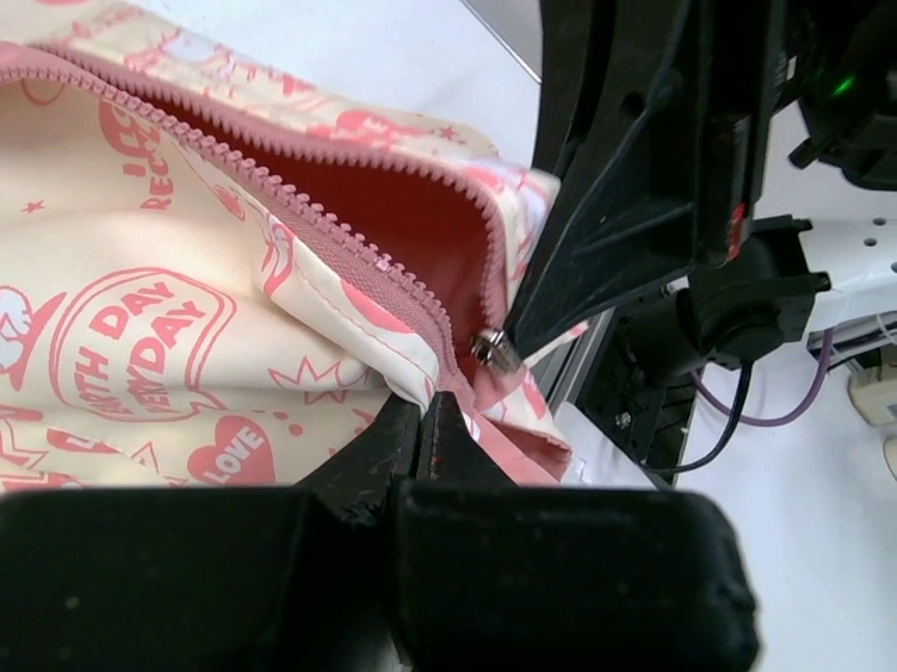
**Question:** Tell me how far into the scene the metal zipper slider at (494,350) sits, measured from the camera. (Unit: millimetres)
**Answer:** 168

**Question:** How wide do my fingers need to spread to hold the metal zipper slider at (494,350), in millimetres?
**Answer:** 11

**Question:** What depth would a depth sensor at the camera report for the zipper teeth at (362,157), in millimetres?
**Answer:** 159

